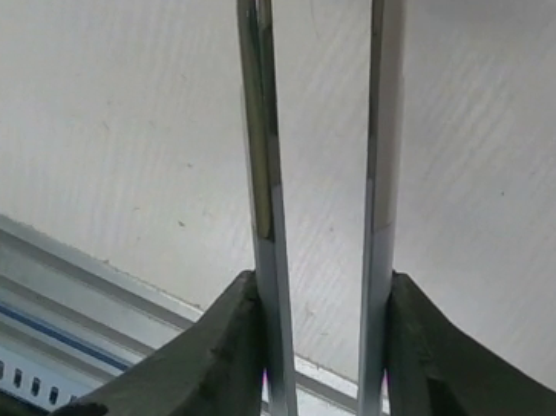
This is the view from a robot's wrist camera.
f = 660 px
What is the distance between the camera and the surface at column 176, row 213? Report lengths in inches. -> The surface at column 176, row 213 is at a depth of 10.9 inches.
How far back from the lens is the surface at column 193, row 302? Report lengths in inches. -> The camera depth at the surface at column 193, row 302 is 11.9 inches.
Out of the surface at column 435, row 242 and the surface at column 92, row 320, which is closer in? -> Out of the surface at column 435, row 242 and the surface at column 92, row 320, closest to the camera is the surface at column 435, row 242.
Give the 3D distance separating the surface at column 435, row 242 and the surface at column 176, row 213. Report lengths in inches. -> The segment joining the surface at column 435, row 242 and the surface at column 176, row 213 has a length of 4.2 inches.
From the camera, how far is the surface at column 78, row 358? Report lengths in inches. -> Relative to the camera, the surface at column 78, row 358 sits at a depth of 13.7 inches.
